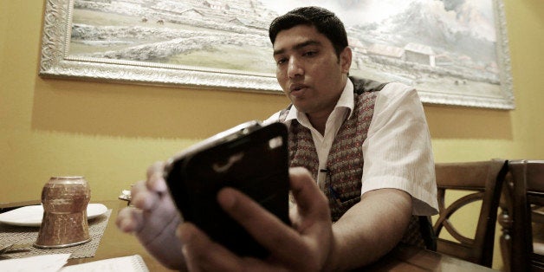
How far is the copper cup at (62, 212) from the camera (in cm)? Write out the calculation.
Edge pixels: (62, 176), (62, 247)
Real span ≈ 12.5 cm
Span in pixels = 247 - 176 = 71 px
Focal length ≈ 300 px
Depth = focal length · real span / span in pixels = 300 · 12.5 / 71 = 52.8 cm
